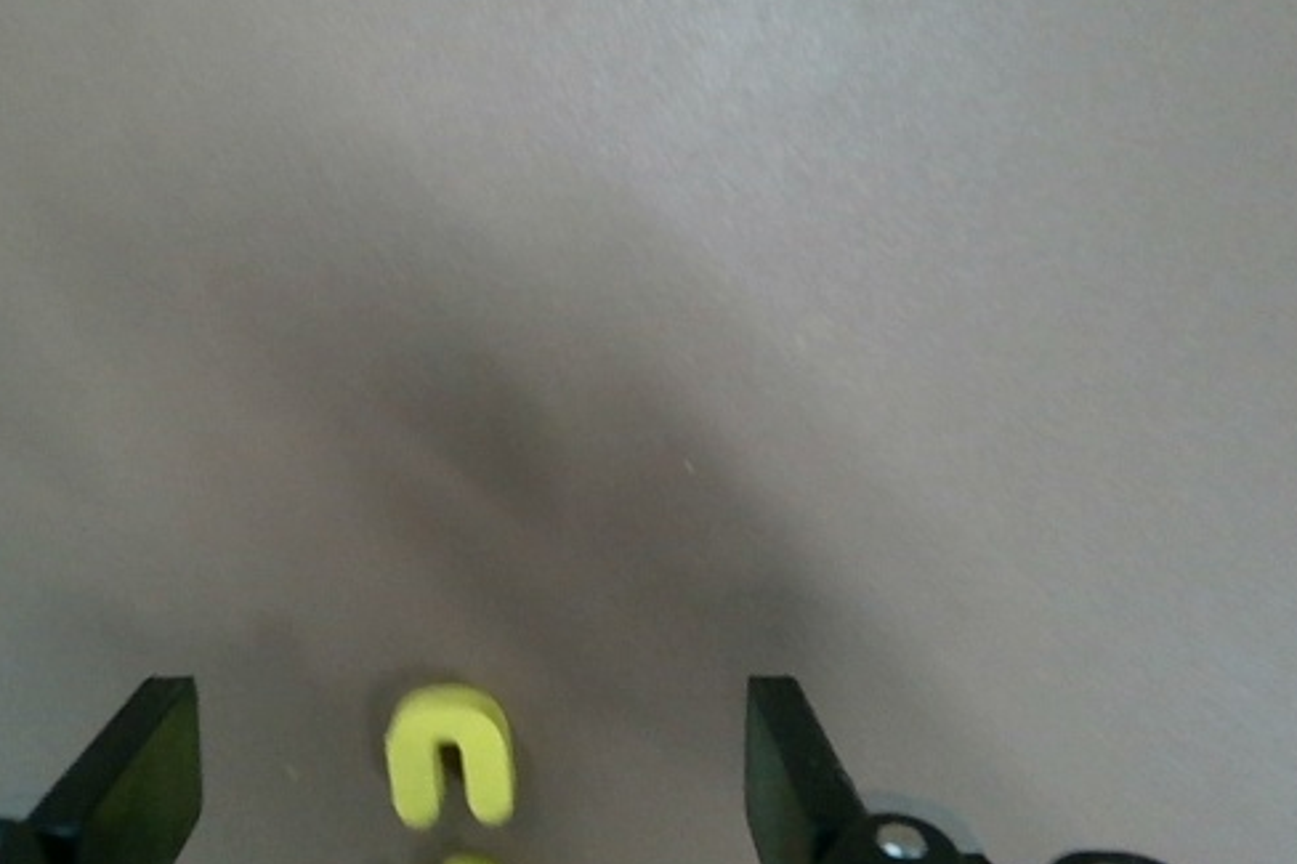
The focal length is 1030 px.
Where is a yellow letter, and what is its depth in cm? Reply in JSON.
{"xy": [437, 716], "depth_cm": 19.9}
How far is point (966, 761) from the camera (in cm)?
19.7
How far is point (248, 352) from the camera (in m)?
0.197
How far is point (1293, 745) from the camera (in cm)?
19.2
